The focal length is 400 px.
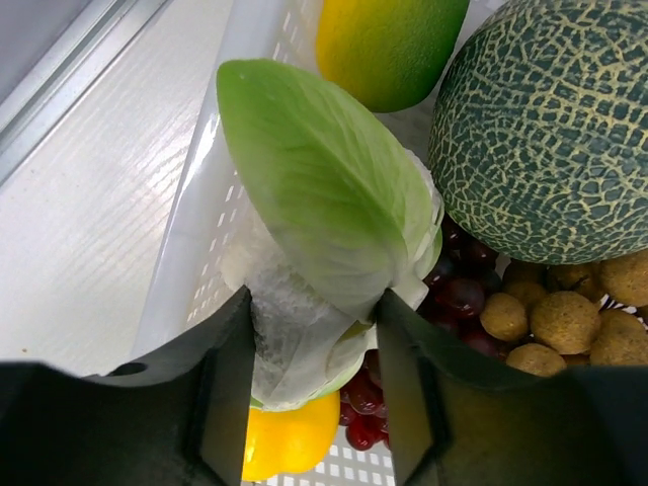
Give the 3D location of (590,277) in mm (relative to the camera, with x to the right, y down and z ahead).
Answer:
(122, 14, 179)

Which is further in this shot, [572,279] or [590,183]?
[572,279]

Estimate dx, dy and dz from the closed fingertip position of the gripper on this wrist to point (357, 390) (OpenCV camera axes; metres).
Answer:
(0.020, 0.059, 0.067)

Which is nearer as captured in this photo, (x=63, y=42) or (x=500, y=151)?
(x=500, y=151)

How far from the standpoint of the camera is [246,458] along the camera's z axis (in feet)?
0.637

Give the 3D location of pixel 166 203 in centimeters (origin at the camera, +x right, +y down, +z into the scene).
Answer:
(-9.6, -2.6, 23.9)

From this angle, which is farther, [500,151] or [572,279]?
[572,279]

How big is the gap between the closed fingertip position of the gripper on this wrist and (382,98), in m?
0.087

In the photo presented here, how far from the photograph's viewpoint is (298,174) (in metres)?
0.102

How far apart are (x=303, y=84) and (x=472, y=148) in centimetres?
7.8

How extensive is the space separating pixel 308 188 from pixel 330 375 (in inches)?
2.93

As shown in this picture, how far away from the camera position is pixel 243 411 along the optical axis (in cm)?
11.4

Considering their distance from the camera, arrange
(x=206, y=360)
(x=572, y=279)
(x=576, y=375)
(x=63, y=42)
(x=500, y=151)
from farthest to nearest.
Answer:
1. (x=63, y=42)
2. (x=572, y=279)
3. (x=500, y=151)
4. (x=206, y=360)
5. (x=576, y=375)

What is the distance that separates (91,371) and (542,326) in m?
0.272

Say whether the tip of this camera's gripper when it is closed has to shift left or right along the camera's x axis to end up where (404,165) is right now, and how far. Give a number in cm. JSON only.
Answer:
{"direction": "right", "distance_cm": 2.7}

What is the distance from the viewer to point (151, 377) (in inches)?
2.64

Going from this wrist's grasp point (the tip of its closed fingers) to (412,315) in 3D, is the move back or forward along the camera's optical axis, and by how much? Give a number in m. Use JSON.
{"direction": "back", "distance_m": 0.036}

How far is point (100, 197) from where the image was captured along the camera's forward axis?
23.4 cm

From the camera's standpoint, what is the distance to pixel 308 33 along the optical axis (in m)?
0.151

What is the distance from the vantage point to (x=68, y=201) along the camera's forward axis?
0.763 feet

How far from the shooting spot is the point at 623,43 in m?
0.119

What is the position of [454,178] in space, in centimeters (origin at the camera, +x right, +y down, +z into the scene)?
(5.2, -2.8, 16.0)

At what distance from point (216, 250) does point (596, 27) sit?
0.147 metres

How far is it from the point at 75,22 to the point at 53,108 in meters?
0.048

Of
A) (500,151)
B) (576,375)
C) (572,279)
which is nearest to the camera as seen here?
(576,375)

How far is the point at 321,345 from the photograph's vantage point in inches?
5.17

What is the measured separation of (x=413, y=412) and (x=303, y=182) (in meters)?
0.062
